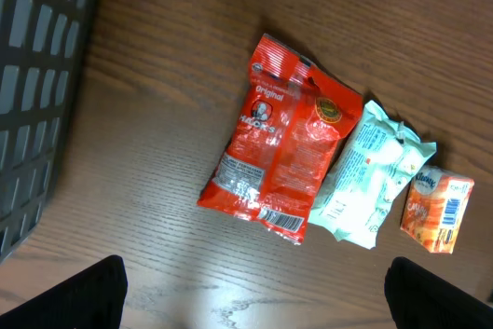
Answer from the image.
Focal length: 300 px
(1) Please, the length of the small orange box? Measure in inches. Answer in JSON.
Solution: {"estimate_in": 2.9}
